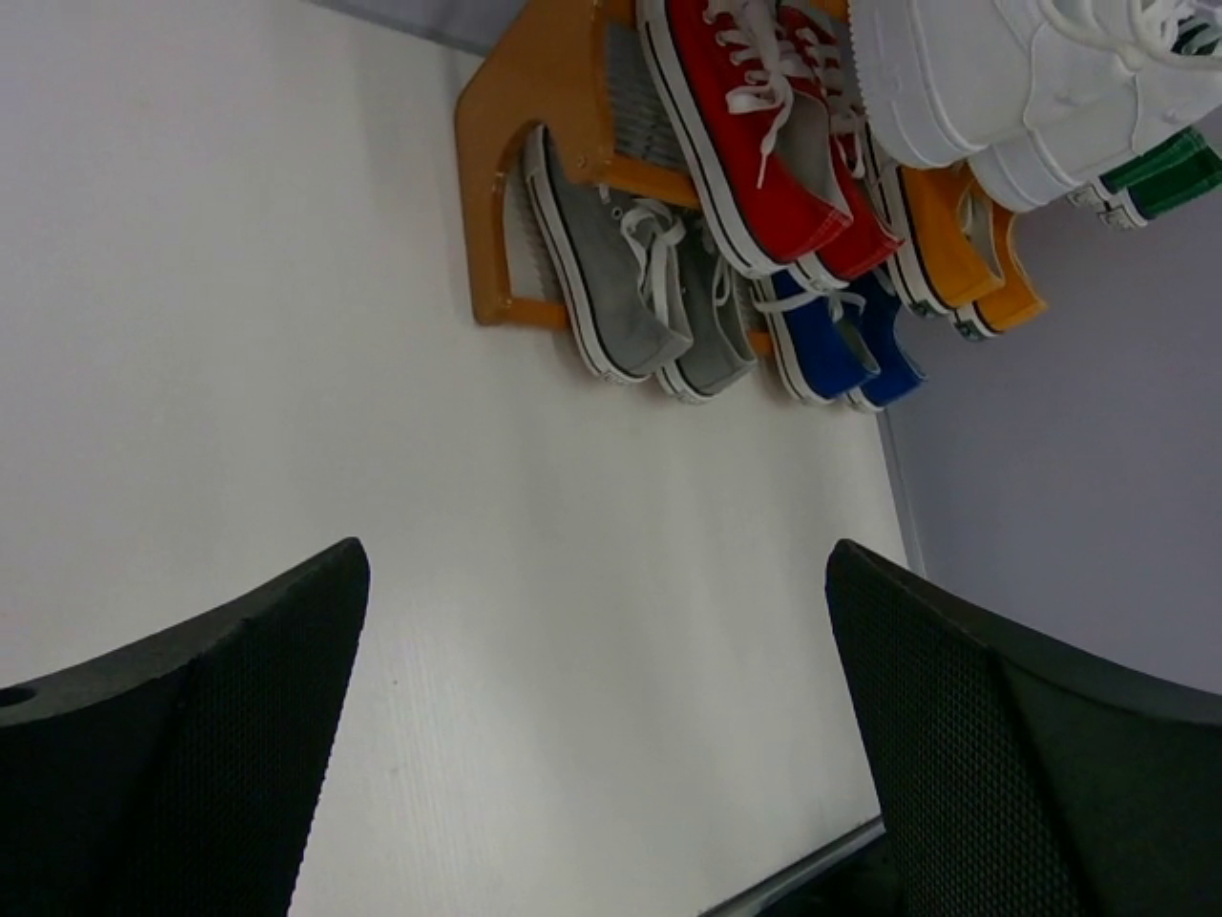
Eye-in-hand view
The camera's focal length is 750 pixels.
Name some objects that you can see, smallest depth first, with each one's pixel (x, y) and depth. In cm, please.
1. white shoe: [942, 83], 36.1 cm
2. white shoe: [1028, 170], 41.3 cm
3. red sneaker: [722, 71], 46.6 cm
4. wooden shoe rack: [548, 67], 47.3 cm
5. red sneaker: [867, 243], 48.7 cm
6. green sneaker: [1100, 193], 51.1 cm
7. green sneaker: [1152, 197], 53.2 cm
8. gray sneaker: [611, 251], 55.8 cm
9. orange sneaker: [942, 268], 58.3 cm
10. gray sneaker: [715, 297], 59.7 cm
11. orange sneaker: [1016, 302], 61.2 cm
12. blue sneaker: [820, 356], 68.8 cm
13. blue sneaker: [875, 312], 72.6 cm

